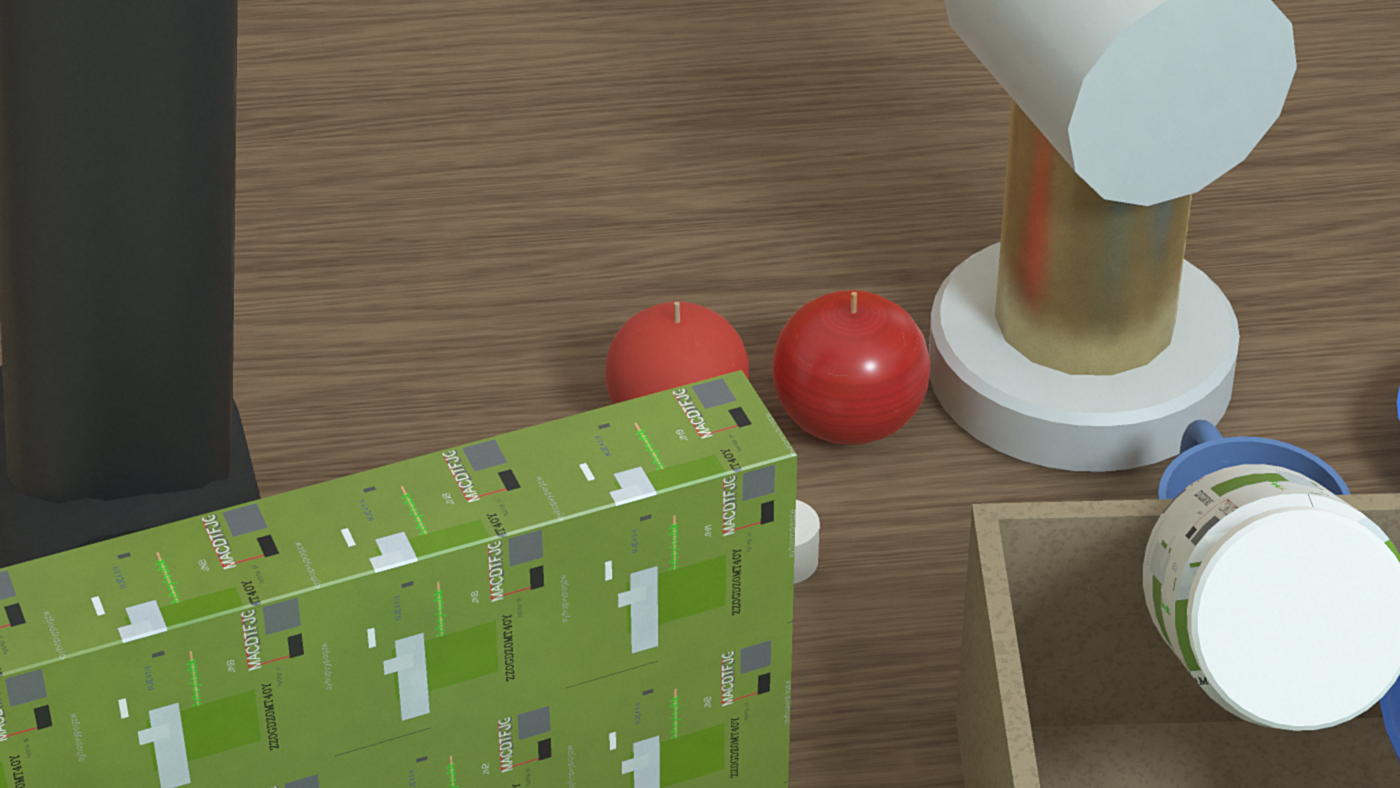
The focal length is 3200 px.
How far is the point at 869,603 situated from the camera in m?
1.370

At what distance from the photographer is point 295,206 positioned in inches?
62.24

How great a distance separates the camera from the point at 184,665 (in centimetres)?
108.7

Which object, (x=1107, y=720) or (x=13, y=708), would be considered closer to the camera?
(x=13, y=708)

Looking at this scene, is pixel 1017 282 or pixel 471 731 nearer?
pixel 471 731

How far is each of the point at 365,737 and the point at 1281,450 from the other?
421 mm

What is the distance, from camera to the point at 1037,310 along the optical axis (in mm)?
1417

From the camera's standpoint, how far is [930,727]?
4.316 ft

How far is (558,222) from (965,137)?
21.6 centimetres

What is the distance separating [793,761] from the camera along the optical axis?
1.301 metres

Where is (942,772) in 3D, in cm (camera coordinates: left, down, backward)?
(-9.8, 15.3, -129.7)

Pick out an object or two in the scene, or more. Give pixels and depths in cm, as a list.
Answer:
- jar (1276,597): 112.1 cm

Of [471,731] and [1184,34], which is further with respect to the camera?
[1184,34]

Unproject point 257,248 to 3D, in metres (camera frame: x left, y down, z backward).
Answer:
(0.215, -0.071, -1.555)

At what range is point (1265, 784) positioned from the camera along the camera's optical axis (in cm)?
128.8

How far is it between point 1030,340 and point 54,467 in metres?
0.469

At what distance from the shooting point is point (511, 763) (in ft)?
3.881

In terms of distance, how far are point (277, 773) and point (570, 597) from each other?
0.398ft
